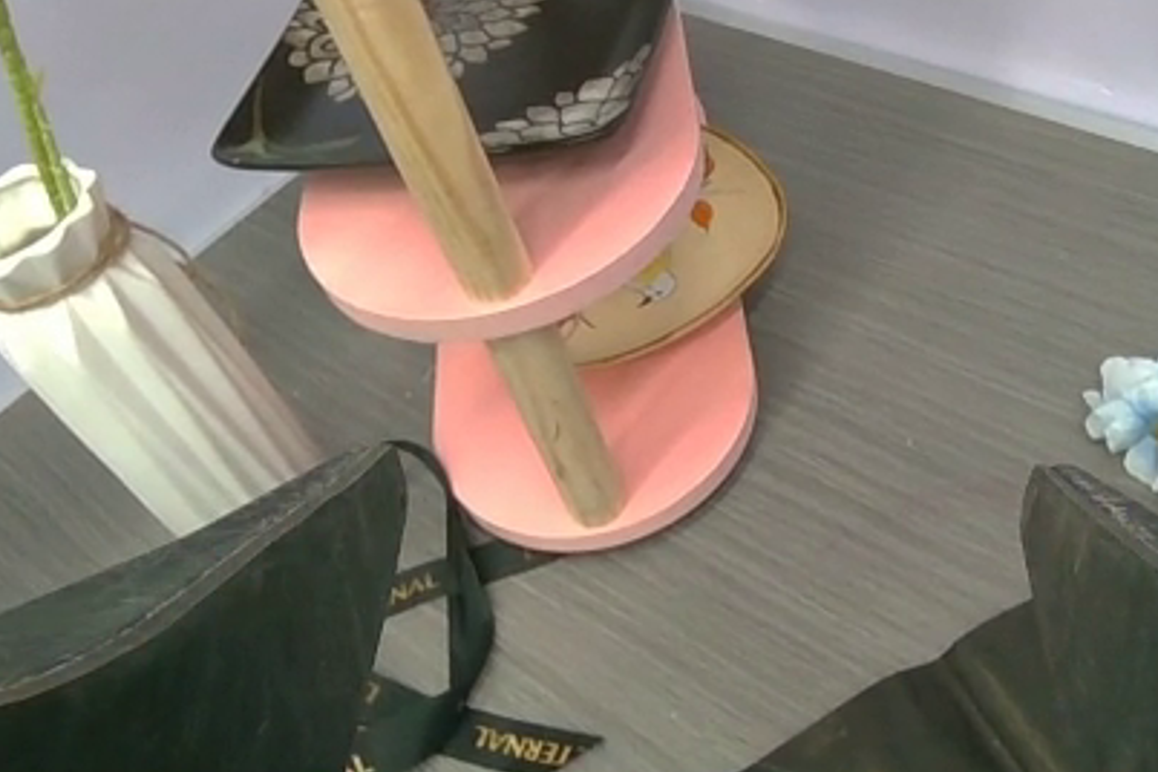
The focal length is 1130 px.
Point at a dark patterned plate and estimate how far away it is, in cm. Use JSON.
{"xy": [545, 1], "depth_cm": 54.3}
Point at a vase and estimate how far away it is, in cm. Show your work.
Position in the image: (99, 312)
Edge pixels: (50, 405), (197, 285)
Span in pixels = sqrt((197 - 50)^2 + (405 - 285)^2) = 190 px
Actual span: about 7.7 cm
Distance = focal length * actual span / span in pixels = 1130 * 7.7 / 190 = 45.8 cm
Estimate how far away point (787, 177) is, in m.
0.737
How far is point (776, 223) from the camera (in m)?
0.638
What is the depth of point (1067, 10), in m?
0.713
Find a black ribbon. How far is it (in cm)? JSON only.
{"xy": [407, 727], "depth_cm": 51.7}
